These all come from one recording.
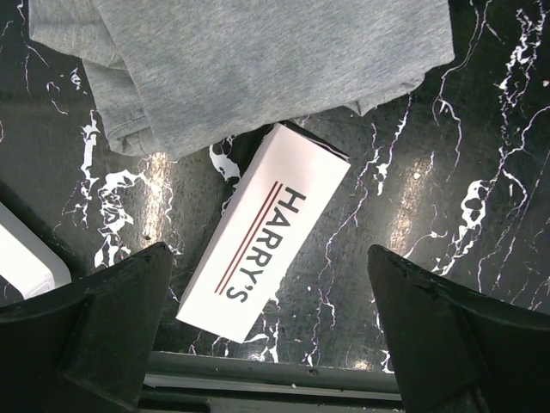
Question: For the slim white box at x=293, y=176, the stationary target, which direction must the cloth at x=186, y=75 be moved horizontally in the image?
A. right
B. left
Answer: A

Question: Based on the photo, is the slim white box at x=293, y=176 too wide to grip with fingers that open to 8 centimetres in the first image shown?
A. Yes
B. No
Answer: B

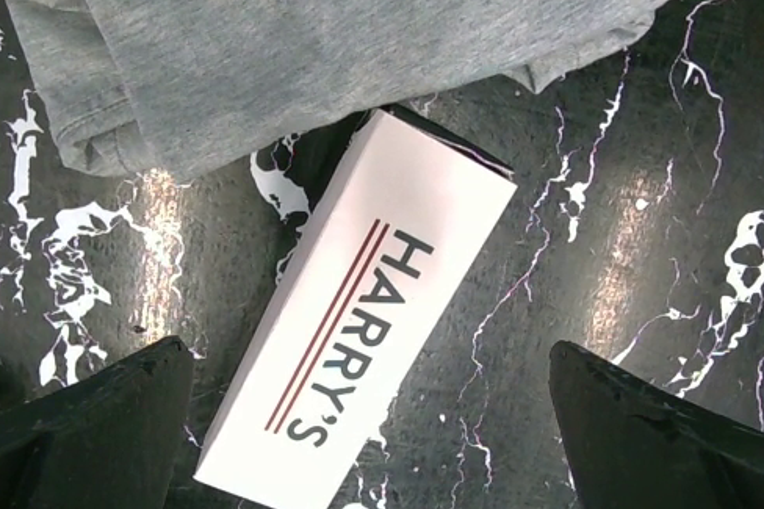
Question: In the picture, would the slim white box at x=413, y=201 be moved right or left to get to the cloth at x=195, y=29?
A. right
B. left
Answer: B

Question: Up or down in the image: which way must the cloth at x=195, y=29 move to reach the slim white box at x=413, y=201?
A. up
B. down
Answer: B

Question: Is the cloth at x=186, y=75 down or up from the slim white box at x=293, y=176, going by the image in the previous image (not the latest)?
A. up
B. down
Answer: A

